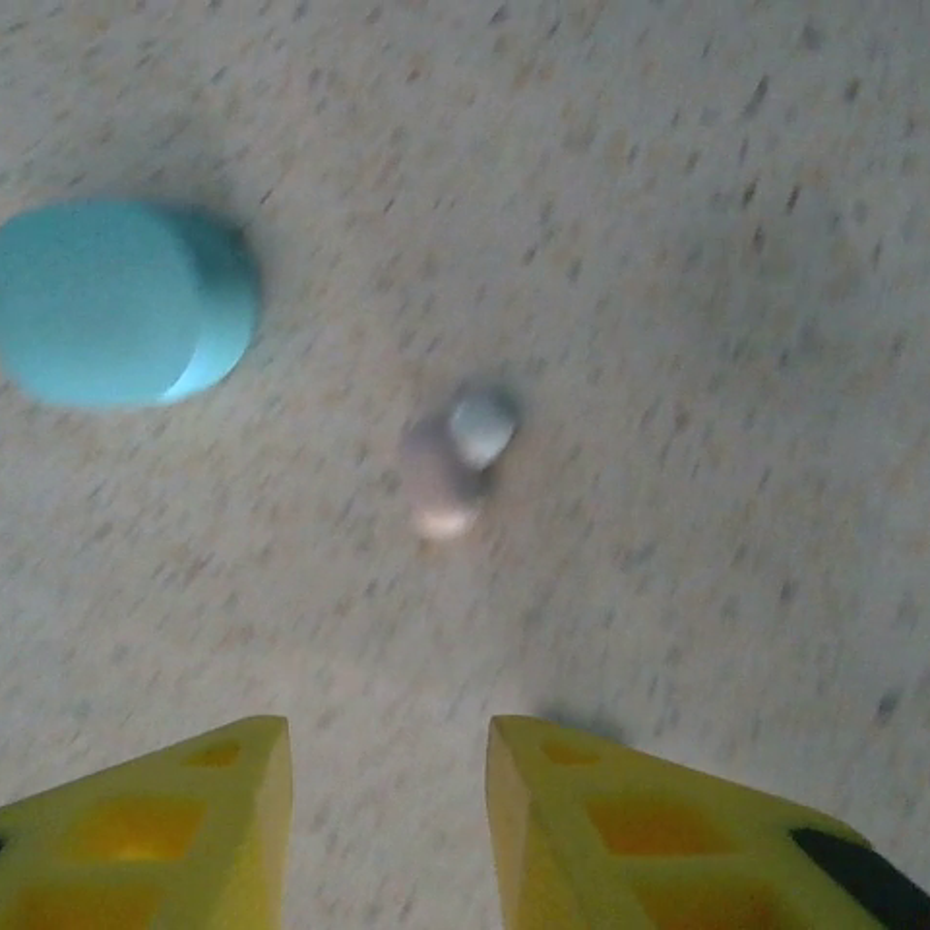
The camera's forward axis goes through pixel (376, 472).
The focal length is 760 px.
### Work out the vector from the gripper's fingertips to the loose earbud, giving x, y, z in centimeters along the camera axes x right, y up, z backward.
(1.3, 3.6, -6.0)

